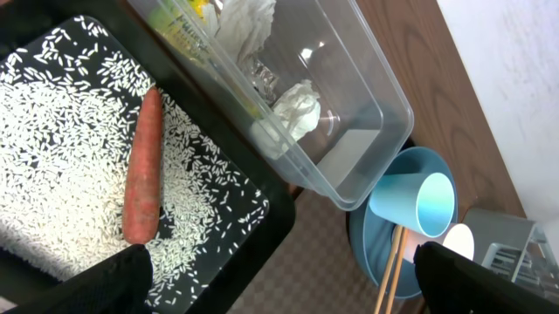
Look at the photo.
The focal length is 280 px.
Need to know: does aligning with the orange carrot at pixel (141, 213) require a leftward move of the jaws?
yes
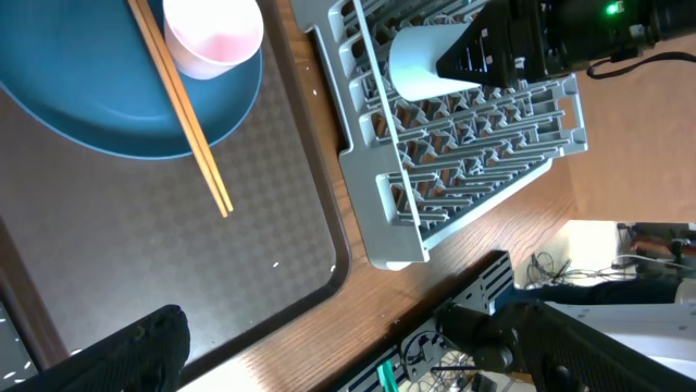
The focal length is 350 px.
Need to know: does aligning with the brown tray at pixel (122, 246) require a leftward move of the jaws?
yes
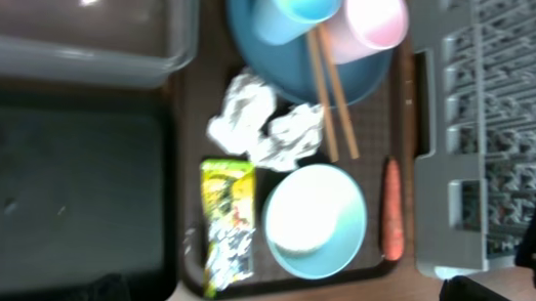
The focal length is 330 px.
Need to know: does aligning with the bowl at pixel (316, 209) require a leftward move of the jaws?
no
